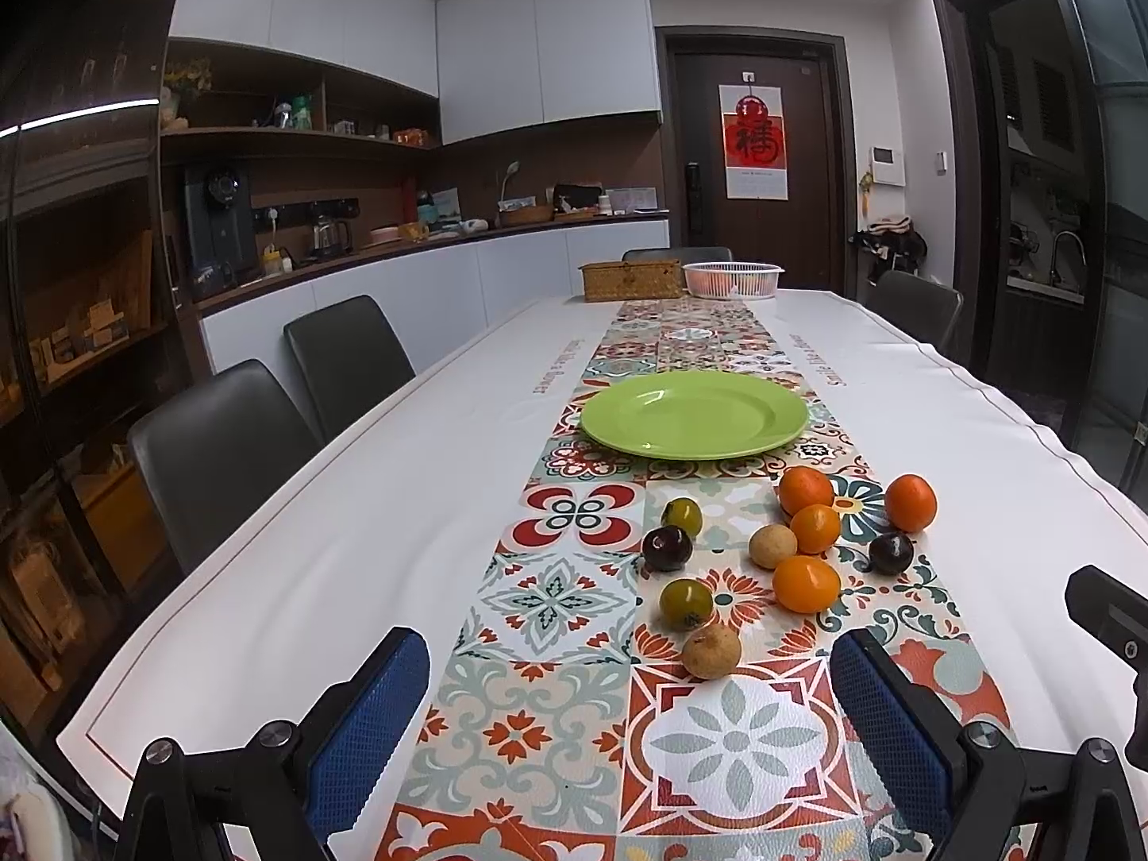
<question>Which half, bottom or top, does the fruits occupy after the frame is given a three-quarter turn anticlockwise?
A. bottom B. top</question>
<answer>A</answer>
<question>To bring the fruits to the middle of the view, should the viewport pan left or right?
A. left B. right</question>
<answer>B</answer>
